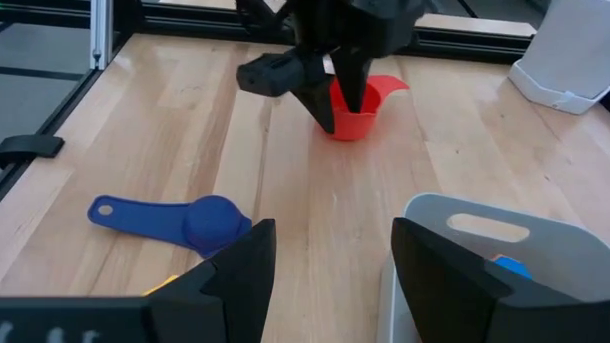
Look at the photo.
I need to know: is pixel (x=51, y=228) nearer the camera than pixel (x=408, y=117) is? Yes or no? yes
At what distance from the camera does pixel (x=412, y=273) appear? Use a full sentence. The distance from the camera to pixel (x=412, y=273) is 8.9cm.
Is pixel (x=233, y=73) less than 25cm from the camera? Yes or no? no
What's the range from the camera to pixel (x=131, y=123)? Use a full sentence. Looking through the camera, pixel (x=131, y=123) is about 36.5cm away.
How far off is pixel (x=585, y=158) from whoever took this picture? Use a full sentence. The distance from the camera to pixel (x=585, y=158) is 39.0cm.
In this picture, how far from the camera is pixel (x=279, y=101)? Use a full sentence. Pixel (x=279, y=101) lies at roughly 41.5cm from the camera.
